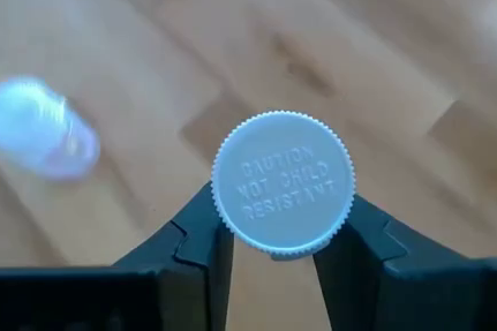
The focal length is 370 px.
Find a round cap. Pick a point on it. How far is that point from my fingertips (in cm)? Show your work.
Where the fingertips would meet: pixel (272, 187), depth ≈ 10.9 cm
Round cap: pixel (284, 171), depth ≈ 6.9 cm
Ahead = object depth - fingertip depth = 6.9 - 10.9 = -4.0 cm
Right of the fingertips ≈ -0.2 cm
Down from the fingertips ≈ -1.0 cm
Straight-line distance = √(ahead² + right² + down²) = √((-4.0)² + (-0.2)² + (-1.0)²) = 4.1 cm
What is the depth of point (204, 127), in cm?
21.6
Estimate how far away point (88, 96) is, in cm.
22.6
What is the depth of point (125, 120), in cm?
22.0
